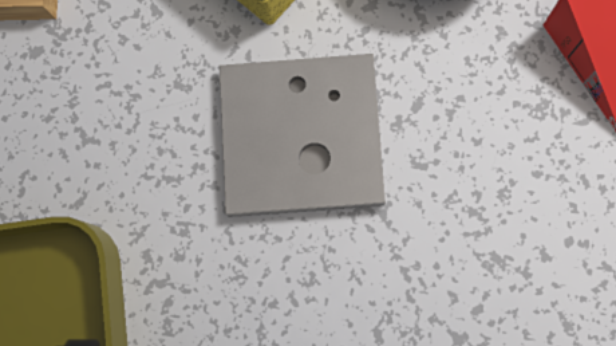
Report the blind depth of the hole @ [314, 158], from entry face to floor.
6 millimeters
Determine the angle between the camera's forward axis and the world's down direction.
11°
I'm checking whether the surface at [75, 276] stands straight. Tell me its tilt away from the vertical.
90°
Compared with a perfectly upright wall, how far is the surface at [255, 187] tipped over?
90°
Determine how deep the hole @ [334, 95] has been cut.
8 millimeters
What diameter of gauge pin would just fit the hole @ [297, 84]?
9 millimeters
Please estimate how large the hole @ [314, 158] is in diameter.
15 millimeters
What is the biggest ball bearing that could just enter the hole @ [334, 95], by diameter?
6 millimeters
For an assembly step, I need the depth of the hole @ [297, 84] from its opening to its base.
6 millimeters
